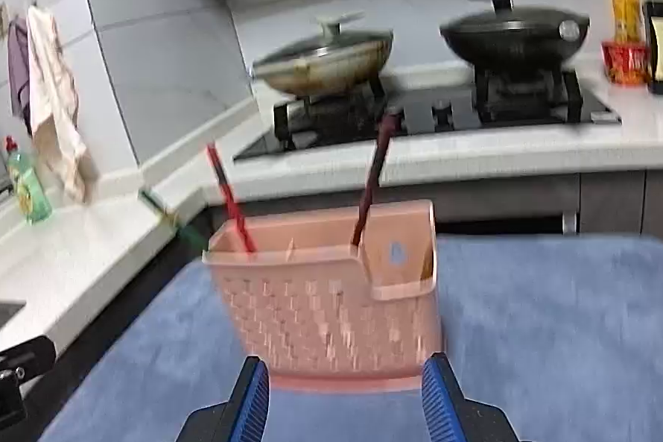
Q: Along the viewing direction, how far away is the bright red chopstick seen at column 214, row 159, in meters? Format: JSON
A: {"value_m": 0.398}
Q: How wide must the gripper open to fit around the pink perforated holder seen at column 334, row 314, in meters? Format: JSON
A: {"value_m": 0.176}
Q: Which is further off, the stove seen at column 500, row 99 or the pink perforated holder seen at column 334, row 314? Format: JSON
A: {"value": "stove"}
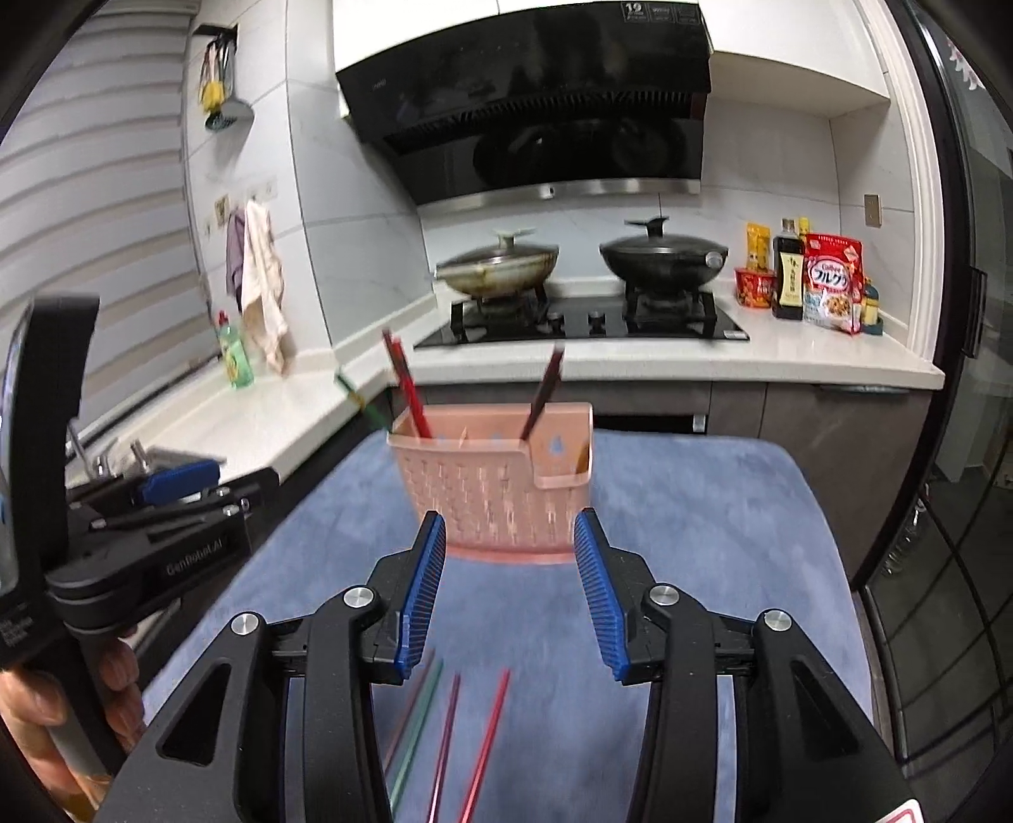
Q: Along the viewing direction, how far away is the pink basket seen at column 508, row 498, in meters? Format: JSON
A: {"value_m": 0.351}
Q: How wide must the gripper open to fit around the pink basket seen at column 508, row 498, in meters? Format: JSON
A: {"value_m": 0.174}
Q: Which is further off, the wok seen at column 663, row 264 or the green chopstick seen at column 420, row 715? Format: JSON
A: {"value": "wok"}
